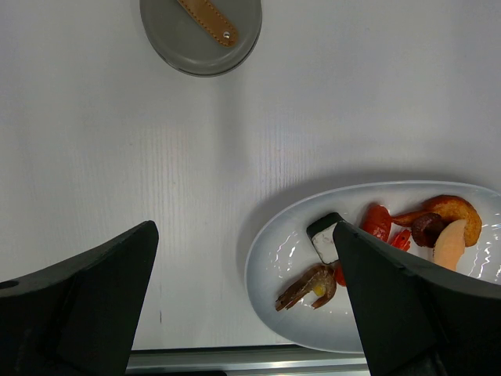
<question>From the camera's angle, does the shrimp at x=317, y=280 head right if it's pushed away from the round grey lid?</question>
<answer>yes</answer>
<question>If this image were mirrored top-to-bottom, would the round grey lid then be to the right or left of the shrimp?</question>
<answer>left</answer>
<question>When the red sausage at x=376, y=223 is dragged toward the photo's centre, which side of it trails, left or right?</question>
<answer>right</answer>
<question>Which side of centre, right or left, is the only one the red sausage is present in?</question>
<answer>right</answer>
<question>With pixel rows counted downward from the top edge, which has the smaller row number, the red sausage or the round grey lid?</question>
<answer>the round grey lid</answer>
